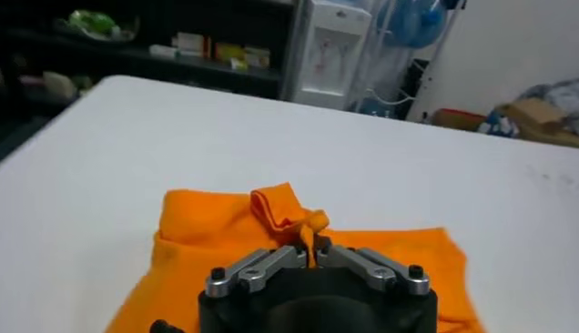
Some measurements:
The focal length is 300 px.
the surface at (164,236) depth estimate	27 cm
distance from camera to the surface at (113,267)	27 cm
closest between the surface at (134,79) and the surface at (466,50)	the surface at (134,79)
the surface at (376,154) depth (from camera)	53 cm
nearest pick (the surface at (295,124), the surface at (419,57))	the surface at (295,124)
range the surface at (164,236) to the surface at (419,57)	202 cm
